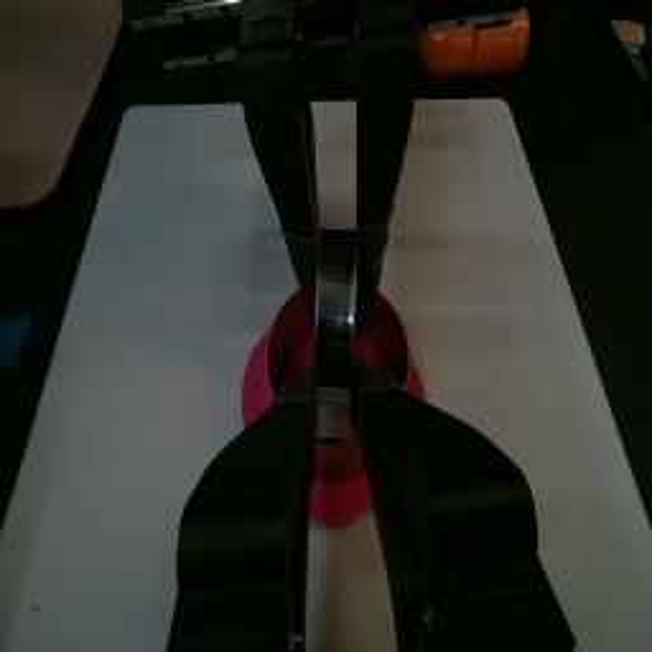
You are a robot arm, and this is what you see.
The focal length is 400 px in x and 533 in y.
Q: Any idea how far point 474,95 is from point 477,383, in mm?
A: Approx. 161 mm
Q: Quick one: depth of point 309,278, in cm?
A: Approx. 15.1 cm
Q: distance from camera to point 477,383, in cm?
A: Approx. 18.5 cm
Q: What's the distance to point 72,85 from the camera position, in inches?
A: Approx. 10.2 in
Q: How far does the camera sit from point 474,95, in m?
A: Approx. 0.265 m
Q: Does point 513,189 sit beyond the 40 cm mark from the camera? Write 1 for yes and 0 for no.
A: 0
